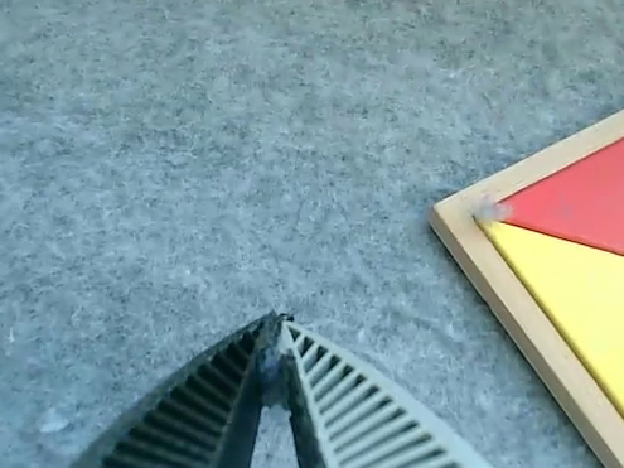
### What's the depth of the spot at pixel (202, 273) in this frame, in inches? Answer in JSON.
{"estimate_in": 7.0}

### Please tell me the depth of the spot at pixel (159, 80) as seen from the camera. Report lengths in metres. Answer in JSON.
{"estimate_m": 0.208}

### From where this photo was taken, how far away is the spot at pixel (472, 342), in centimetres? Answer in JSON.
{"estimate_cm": 17.7}

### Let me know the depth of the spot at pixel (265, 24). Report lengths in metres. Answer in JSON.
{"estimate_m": 0.226}

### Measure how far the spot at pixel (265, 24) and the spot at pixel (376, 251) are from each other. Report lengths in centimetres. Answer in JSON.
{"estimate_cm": 10.4}

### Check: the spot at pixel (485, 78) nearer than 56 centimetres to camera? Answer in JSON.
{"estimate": true}

